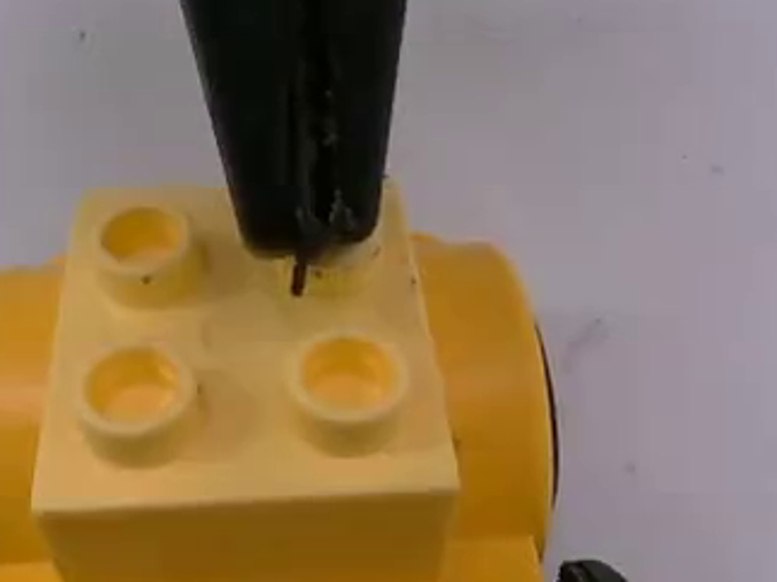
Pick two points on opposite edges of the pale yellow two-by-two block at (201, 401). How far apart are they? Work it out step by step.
Actual size ≈ 3.4 cm
Opposite edges: (44, 401), (443, 401)
Size in pixels = 443 - 44 = 399 px
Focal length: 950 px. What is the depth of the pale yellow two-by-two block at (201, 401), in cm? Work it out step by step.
Depth = focal length × actual size / size in pixels = 950 × 3.4 / 399 = 8.1 cm
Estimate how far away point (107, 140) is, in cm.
15.5
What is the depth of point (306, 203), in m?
0.07
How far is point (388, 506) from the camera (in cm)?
7.5
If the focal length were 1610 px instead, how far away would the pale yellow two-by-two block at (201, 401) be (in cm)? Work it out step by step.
Depth = focal length × actual size / size in pixels = 1610 × 3.4 / 399 = 13.7 cm
